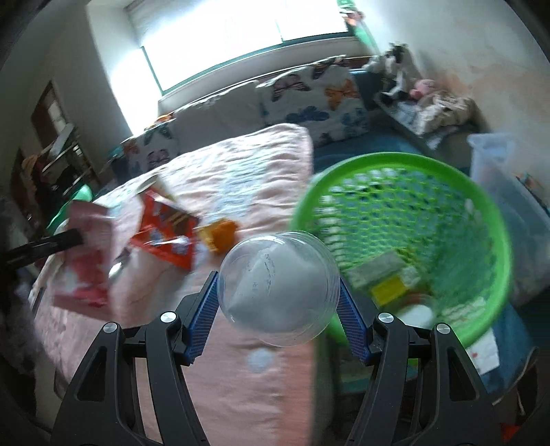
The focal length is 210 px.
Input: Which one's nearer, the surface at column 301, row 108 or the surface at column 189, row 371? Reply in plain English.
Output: In the comparison between the surface at column 301, row 108 and the surface at column 189, row 371, the closer to the camera is the surface at column 189, row 371.
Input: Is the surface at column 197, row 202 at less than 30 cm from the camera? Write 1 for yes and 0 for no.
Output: 0
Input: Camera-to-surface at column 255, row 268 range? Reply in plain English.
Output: In camera coordinates, the surface at column 255, row 268 has a depth of 10.3 cm.
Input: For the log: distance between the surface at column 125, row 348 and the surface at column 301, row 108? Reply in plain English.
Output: The distance of the surface at column 125, row 348 from the surface at column 301, row 108 is about 116.6 cm.
